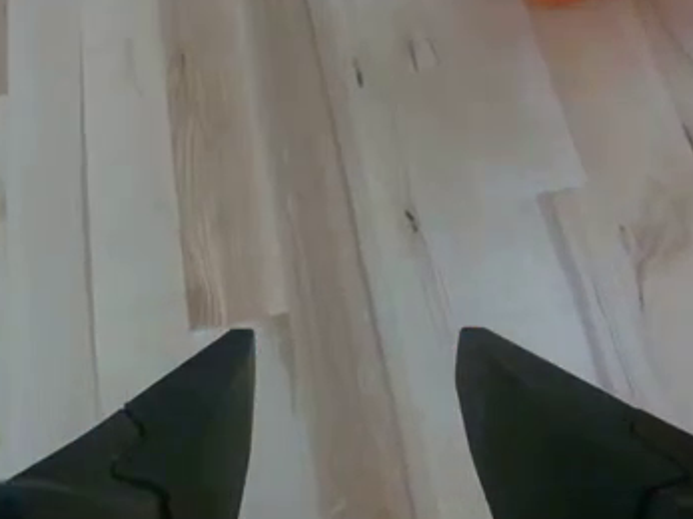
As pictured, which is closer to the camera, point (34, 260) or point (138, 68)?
point (34, 260)

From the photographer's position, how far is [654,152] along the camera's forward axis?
0.275m

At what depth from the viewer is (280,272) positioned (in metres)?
0.279

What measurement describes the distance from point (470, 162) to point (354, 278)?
0.233 feet

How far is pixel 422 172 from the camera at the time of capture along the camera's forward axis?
0.285 metres

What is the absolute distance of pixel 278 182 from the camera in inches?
11.47

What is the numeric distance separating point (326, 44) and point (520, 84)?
92mm

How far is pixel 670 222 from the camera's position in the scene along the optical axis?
0.872ft

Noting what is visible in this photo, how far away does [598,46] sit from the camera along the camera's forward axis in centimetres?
29.2

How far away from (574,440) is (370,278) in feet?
0.664

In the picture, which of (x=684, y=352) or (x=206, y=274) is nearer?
(x=684, y=352)

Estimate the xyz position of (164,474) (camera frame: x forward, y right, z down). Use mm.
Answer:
(60, -17, 20)

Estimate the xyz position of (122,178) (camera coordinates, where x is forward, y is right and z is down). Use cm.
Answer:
(30.2, -10.7, -3.9)

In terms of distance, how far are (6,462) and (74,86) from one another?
0.602 ft

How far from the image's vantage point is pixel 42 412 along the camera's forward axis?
0.272 metres

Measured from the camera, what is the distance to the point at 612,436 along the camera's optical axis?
0.071 meters

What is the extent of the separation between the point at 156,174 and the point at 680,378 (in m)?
0.233

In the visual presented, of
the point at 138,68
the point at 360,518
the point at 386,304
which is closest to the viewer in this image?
the point at 360,518

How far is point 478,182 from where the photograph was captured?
280 mm

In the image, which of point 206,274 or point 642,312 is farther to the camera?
point 206,274

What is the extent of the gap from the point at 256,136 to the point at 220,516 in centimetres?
23.7

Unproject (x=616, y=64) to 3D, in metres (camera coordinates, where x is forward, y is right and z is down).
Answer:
(0.289, 0.117, -0.085)

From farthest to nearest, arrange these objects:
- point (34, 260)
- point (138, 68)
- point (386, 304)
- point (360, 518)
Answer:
point (138, 68)
point (34, 260)
point (386, 304)
point (360, 518)
